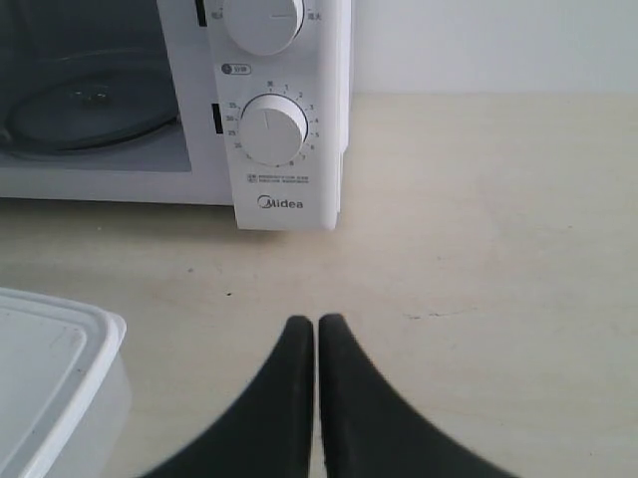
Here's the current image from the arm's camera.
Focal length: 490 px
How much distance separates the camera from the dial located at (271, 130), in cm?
Depth: 31.8 centimetres.
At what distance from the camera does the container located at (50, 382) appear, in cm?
Around 23.7 centimetres.
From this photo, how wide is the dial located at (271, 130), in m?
About 0.043 metres across.
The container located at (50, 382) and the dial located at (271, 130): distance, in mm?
About 186 millimetres apart.
